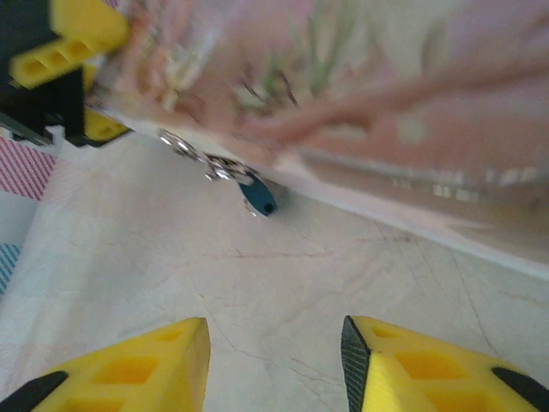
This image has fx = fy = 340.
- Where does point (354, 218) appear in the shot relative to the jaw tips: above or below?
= above
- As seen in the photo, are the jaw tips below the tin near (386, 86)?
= yes
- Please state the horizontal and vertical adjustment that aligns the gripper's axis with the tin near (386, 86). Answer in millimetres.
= right 19, up 66
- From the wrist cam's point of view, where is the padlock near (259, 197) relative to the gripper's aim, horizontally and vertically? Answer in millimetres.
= left 8, up 1
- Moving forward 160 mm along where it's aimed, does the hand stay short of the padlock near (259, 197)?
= no
